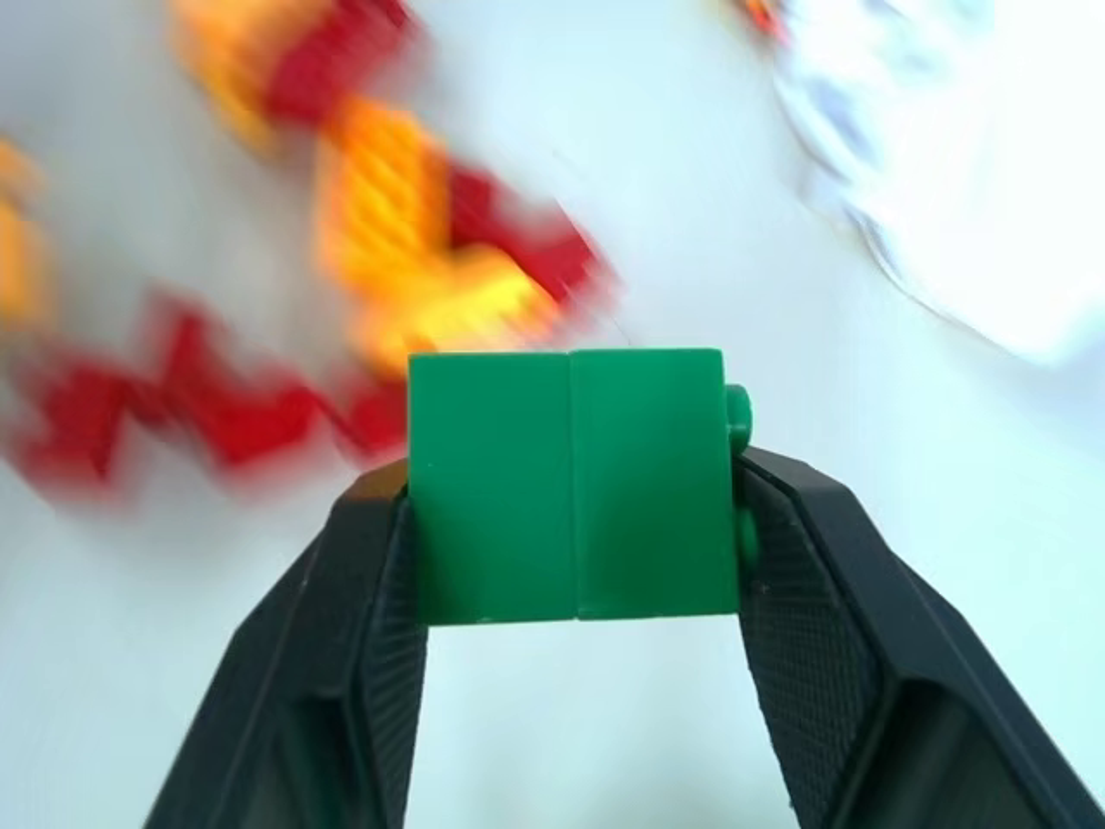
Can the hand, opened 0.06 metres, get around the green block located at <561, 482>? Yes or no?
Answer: Yes
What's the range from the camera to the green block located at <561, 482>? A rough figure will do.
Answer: Estimated at 3 inches.
